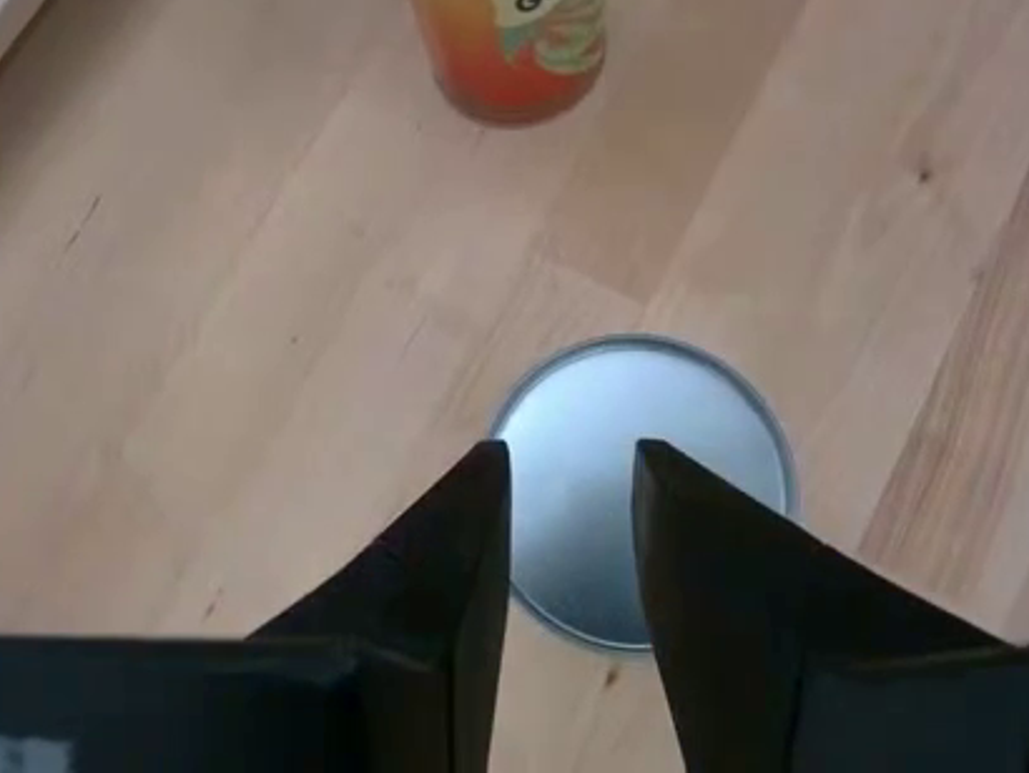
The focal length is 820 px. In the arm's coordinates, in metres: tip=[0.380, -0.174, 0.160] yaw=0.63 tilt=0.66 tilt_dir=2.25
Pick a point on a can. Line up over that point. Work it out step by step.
Can: at (578, 473)
Spot straight below the gripper: (555, 512)
Offset right in the picture ≈ 0.005 m
Offset up in the picture ≈ 0.009 m
Picture right, in the arm's axes = (cos(yaw), sin(yaw)) = (cos(0.63), sin(0.63)) = (0.808, 0.589)
Picture up, in the arm's axes = (-sin(yaw), cos(yaw)) = (-0.589, 0.808)
Move = offset right × picture right + offset up × picture up = 0.005 × (0.808, 0.589) + 0.009 × (-0.589, 0.808) = (-0.001, 0.010) m
Target = tip + move = (0.380, -0.174) + (-0.001, 0.010) = (0.379, -0.164) m
Length of the move = √((-0.001)² + 0.010²) = 0.010 m
Already lined up (within 0.02 m)? 0.010 < 0.02, so yes
